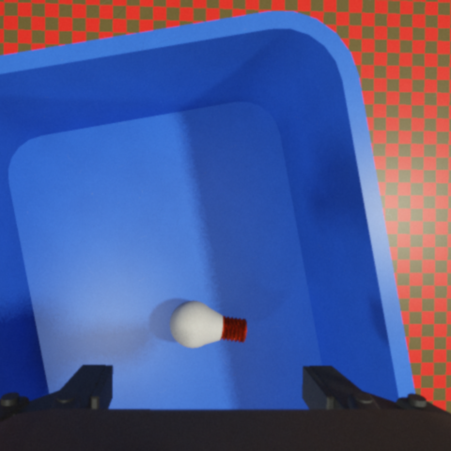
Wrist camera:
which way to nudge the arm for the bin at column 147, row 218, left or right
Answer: left
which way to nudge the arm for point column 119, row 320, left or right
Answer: left
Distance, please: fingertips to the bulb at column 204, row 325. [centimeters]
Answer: 6.8 centimeters
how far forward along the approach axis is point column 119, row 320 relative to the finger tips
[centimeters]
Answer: 9.2 centimeters
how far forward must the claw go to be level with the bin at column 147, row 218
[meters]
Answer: 0.094 meters
